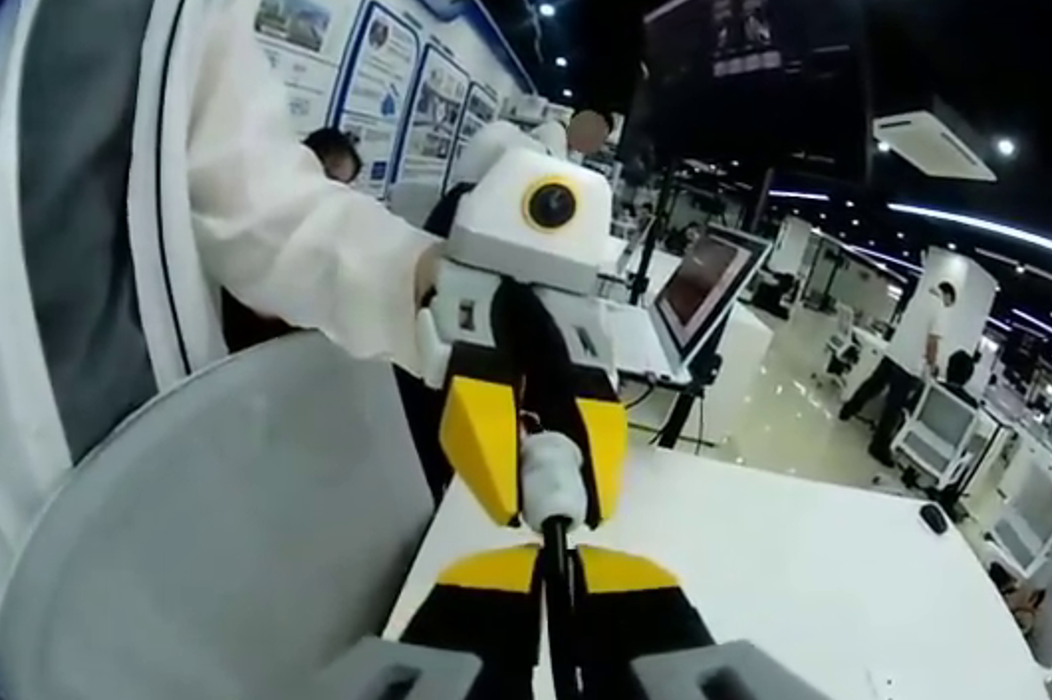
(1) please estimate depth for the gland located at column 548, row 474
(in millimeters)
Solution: 120 mm
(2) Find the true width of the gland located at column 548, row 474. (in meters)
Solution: 0.019 m
